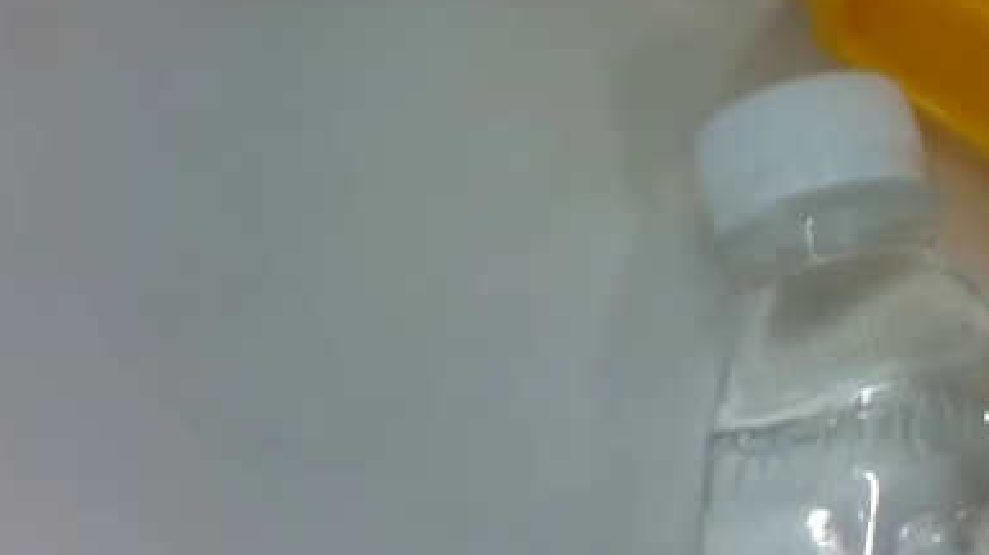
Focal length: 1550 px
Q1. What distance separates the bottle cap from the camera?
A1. 22 centimeters

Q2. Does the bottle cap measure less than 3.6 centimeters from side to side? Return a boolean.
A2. true

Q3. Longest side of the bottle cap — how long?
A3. 3 centimeters

